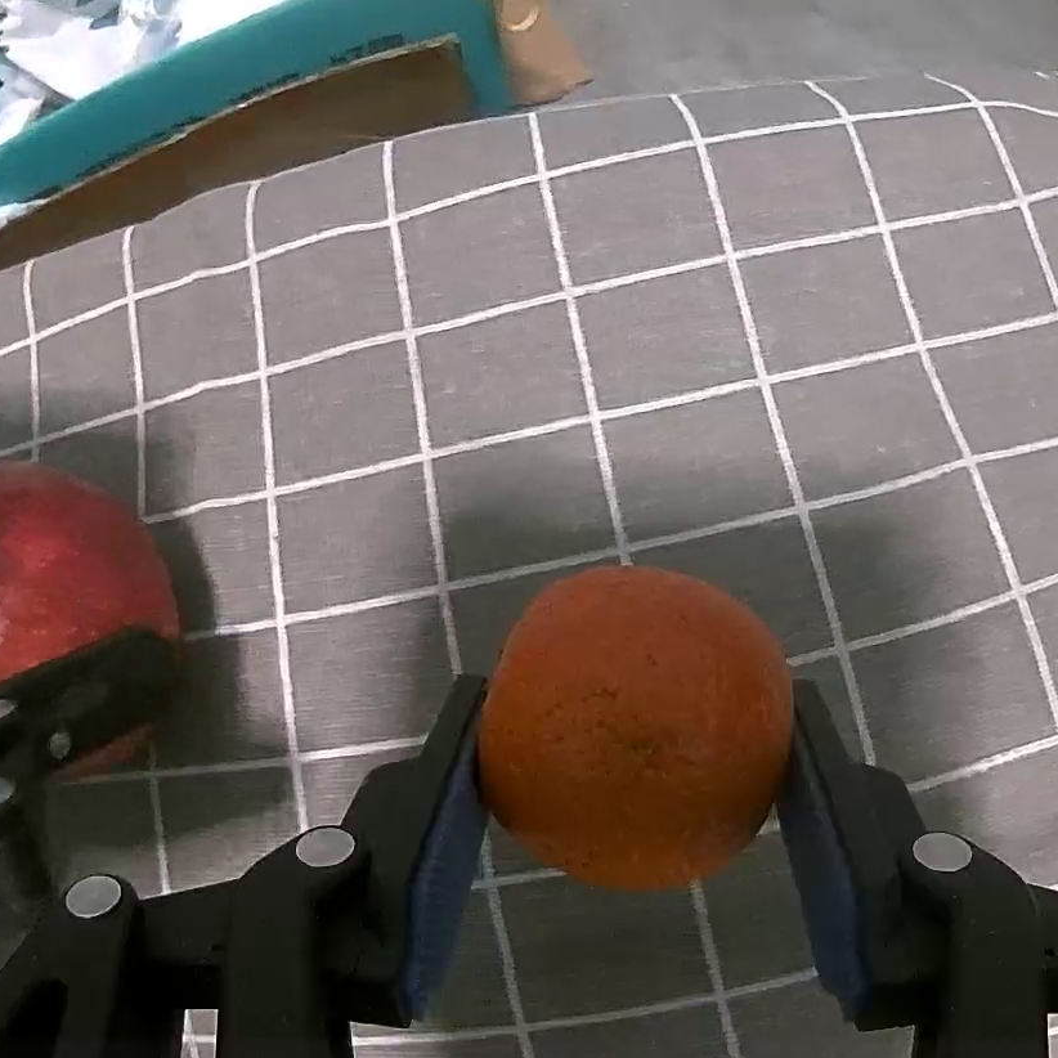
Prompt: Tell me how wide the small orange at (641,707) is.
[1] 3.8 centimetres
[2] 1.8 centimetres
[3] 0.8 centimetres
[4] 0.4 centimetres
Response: 1

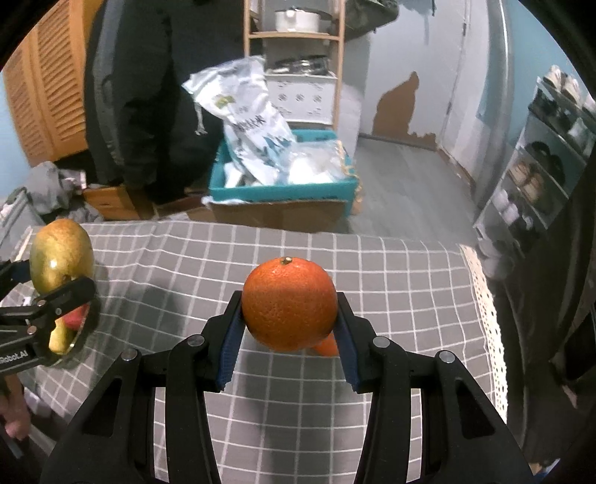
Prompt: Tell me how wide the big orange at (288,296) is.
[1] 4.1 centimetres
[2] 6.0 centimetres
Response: 1

